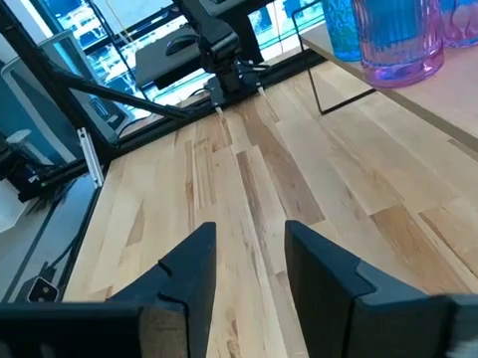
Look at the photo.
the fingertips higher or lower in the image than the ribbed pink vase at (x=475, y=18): lower
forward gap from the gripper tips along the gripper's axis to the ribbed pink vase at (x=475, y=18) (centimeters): 19.2
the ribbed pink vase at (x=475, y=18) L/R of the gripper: right
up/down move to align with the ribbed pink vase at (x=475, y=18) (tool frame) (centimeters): up 8.8
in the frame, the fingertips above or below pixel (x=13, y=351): above
